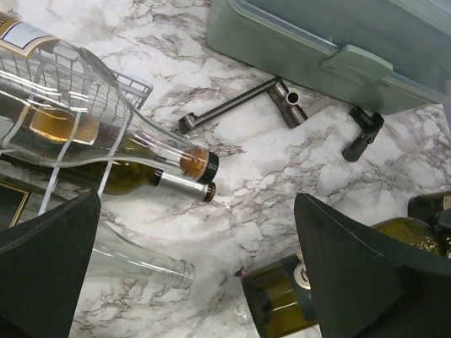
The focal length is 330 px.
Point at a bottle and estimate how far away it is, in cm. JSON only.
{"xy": [27, 95], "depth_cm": 21.8}
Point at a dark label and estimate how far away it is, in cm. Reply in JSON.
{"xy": [294, 266], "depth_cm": 34.3}
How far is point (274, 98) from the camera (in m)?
0.529
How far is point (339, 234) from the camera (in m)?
0.099
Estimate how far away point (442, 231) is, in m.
0.357
